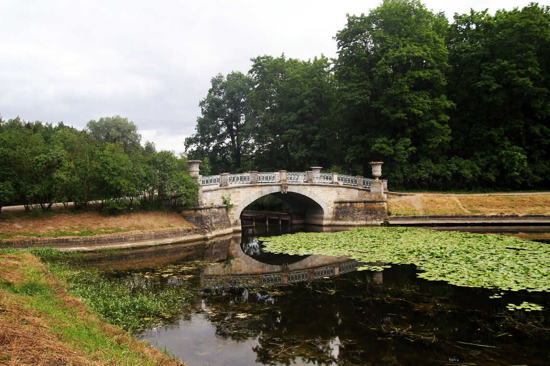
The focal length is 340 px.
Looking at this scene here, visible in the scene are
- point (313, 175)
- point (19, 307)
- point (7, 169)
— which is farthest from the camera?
point (313, 175)

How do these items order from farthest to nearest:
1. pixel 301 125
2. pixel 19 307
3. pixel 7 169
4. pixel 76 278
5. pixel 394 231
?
pixel 301 125 > pixel 394 231 > pixel 7 169 > pixel 76 278 > pixel 19 307

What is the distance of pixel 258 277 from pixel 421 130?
68.3ft

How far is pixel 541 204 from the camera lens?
2099 cm

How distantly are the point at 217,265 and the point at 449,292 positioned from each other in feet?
24.0

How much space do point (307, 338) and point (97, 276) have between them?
23.5ft

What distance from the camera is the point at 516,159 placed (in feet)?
78.7

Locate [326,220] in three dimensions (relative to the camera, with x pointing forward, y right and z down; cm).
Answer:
(2266, 340, 249)

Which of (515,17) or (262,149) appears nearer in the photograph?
(515,17)

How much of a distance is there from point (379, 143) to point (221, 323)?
20.9m

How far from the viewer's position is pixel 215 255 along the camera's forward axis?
45.7 feet

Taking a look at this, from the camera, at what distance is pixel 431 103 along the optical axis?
2533 centimetres

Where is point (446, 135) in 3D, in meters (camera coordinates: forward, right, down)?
(25.86, 12.94, -3.61)

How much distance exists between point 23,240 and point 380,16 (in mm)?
26756

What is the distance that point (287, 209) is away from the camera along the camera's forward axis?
2994 cm

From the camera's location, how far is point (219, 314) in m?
7.23

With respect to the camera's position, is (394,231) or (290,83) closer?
(394,231)

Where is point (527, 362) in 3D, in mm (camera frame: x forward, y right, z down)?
(5059, 3736, 2662)

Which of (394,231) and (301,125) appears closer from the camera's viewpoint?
(394,231)

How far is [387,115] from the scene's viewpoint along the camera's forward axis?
25.6 meters

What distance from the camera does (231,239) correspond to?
18.3 metres

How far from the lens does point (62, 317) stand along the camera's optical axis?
5.27 metres

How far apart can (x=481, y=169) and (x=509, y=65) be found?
7.48 metres
